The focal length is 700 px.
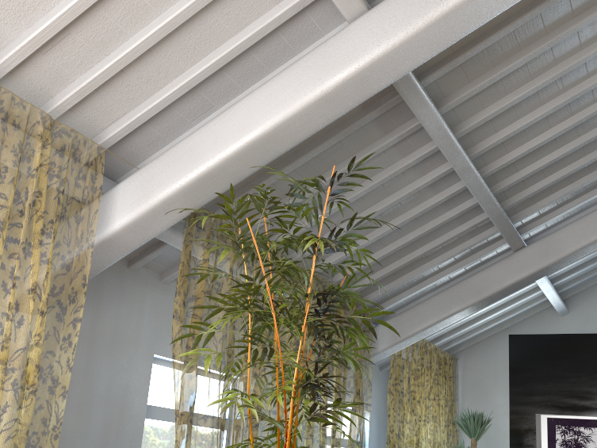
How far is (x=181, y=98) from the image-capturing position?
4400mm

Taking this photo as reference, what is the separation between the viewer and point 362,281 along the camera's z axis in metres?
7.53

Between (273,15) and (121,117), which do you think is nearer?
(273,15)

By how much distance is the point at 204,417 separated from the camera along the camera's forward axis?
8.65 meters

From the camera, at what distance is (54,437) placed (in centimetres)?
790

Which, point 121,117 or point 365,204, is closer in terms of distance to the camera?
point 121,117

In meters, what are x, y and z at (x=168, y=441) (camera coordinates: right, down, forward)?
(-1.16, 1.94, 6.17)

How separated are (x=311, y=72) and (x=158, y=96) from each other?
97cm

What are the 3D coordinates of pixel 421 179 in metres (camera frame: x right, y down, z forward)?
(1.07, -0.38, 6.15)

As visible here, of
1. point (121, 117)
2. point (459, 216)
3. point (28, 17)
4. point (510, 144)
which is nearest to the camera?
point (28, 17)

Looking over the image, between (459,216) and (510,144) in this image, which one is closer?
(510,144)

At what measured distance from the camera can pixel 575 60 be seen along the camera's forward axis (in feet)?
17.7

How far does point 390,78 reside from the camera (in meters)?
3.99

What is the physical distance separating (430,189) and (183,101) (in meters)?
2.77

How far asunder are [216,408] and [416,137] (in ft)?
13.5

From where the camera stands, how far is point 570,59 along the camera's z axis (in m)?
5.42

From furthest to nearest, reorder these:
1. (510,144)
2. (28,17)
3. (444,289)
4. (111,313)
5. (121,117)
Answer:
(444,289) → (510,144) → (111,313) → (121,117) → (28,17)

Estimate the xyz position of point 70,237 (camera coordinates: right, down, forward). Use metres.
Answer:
(-2.88, 0.17, 8.85)

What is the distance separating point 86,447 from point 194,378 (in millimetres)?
12249

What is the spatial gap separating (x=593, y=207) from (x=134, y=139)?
5526mm

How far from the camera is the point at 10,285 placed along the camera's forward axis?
28.3 ft

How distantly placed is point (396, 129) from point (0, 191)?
6.00 metres

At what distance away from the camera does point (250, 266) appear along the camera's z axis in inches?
376
